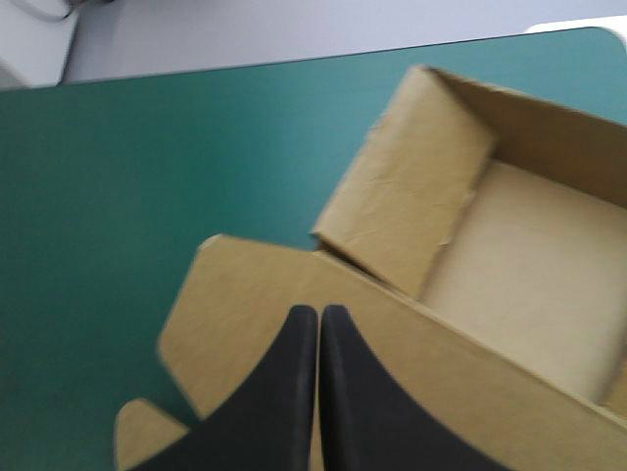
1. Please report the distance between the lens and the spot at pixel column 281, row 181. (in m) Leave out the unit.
0.516
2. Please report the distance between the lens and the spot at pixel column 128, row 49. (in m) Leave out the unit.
0.834
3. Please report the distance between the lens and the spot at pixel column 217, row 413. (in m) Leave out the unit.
0.074
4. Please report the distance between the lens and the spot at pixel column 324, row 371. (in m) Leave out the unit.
0.097
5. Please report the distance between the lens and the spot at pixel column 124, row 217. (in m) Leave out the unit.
0.538
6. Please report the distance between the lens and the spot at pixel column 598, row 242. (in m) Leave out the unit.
0.421
